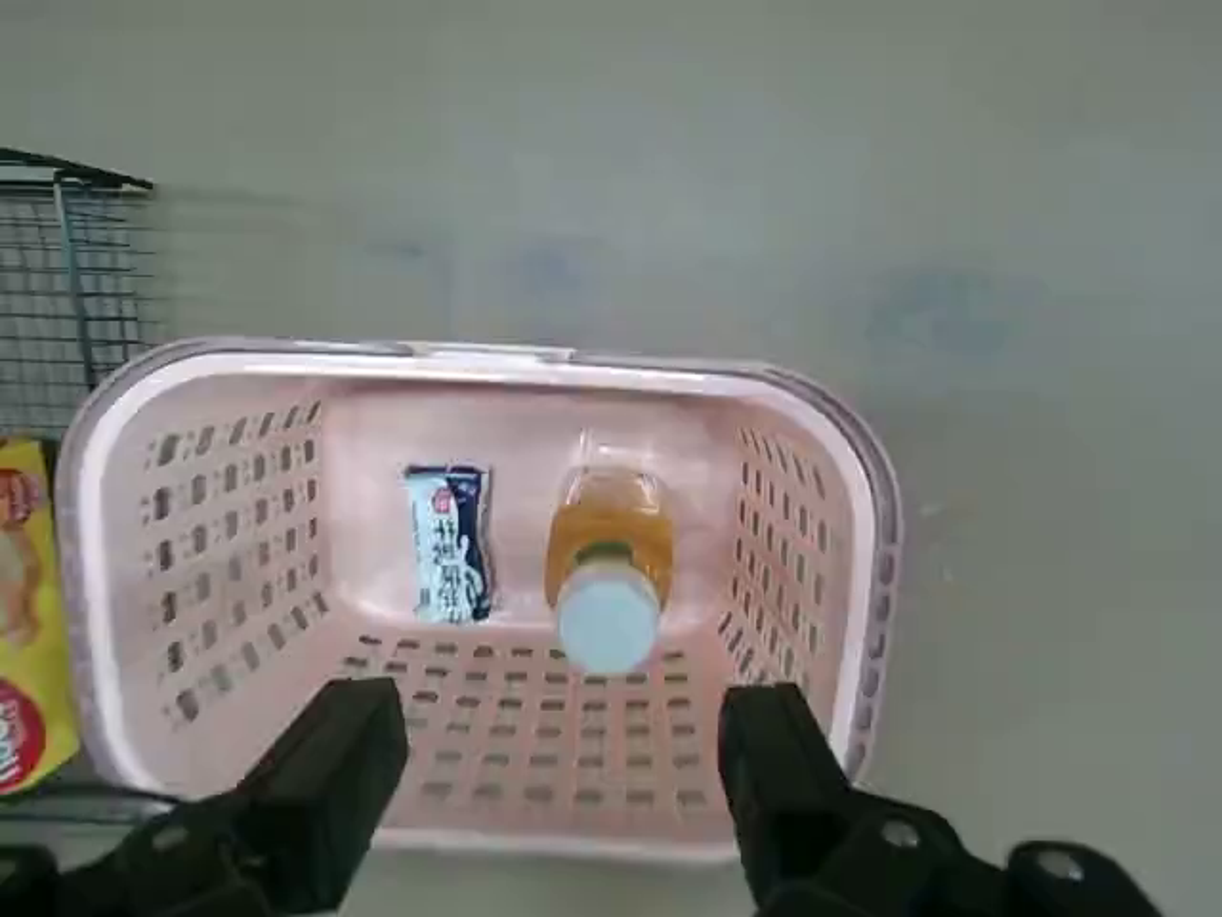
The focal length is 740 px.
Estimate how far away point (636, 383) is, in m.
0.26
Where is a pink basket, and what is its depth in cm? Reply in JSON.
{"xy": [115, 572], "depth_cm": 26.8}
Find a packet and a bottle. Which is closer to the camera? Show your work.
Packet: at (445, 543), depth: about 41.5 cm
Bottle: at (608, 564), depth: about 28.8 cm
Comparison: 28.8 < 41.5
Answer: bottle
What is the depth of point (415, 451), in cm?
42.6
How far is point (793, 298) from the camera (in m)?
0.41
